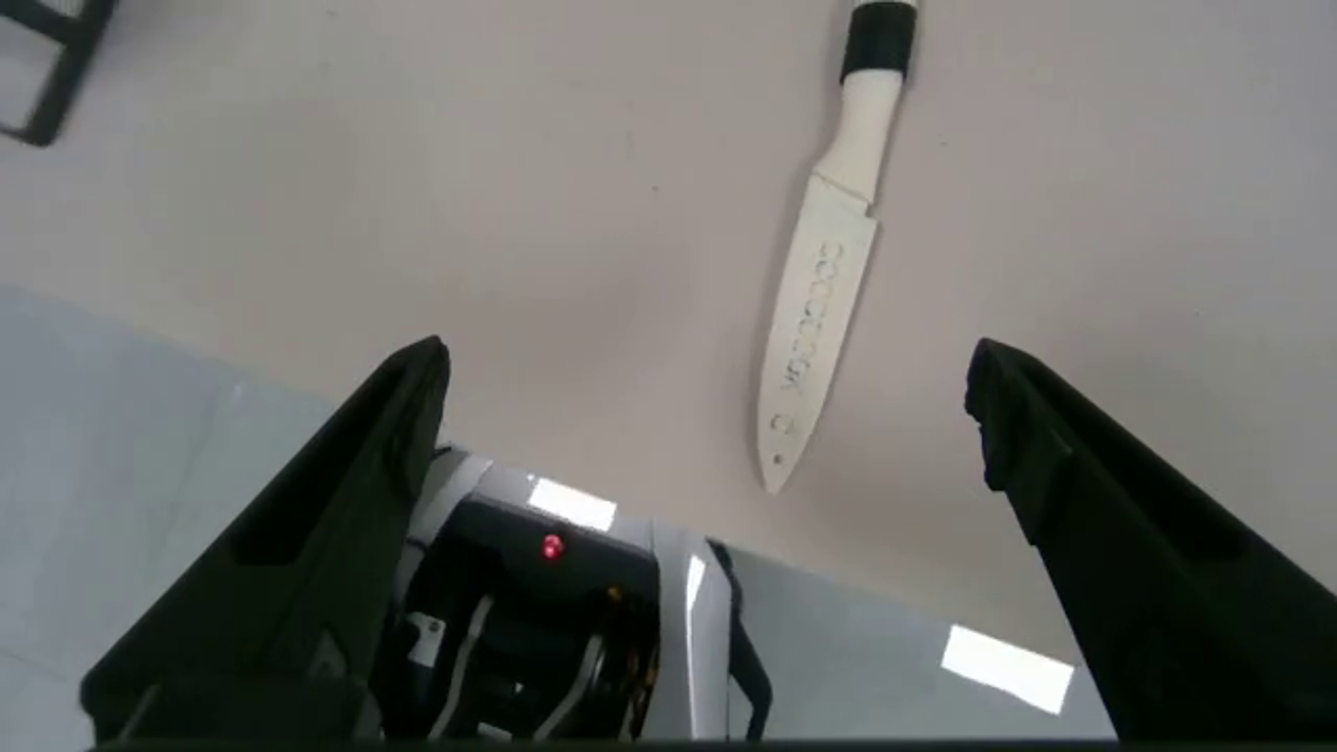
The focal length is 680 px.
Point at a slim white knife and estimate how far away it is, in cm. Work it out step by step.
Pixel: (832, 232)
Opposite edges: (794, 233), (868, 253)
Size in the image = √((868 − 794)² + (253 − 233)²) = 77 px
True size ≈ 2.7 cm
Distance = focal length × true size ÷ size in the image = 680 × 2.7 ÷ 77 = 23.8 cm
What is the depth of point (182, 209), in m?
0.279
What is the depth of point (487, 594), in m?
0.915
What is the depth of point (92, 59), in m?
0.289
